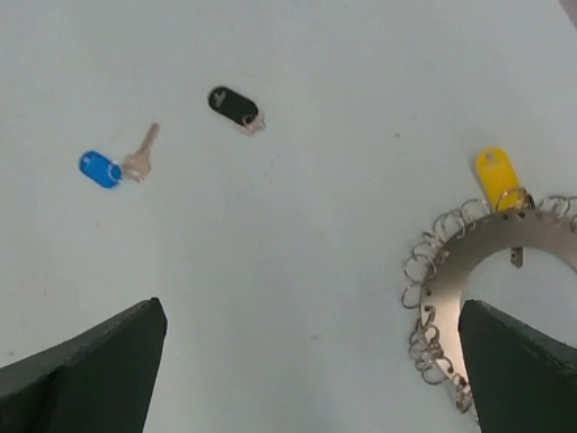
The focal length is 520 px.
Prompt: What's the lateral misalignment of the blue key @ (95, 164) relative to the jaws? Use cm. Use signs: + is left.
Response: 19.1

Prompt: Tell me the sideways distance I'd have to cover to line up with the tiny yellow key @ (506, 194). Use cm. Count left as positive.
Response: -13.8

Prompt: How far ahead of the fingertips, along the gripper's axis, is the blue key @ (95, 164)? Use cm.
Response: 25.9

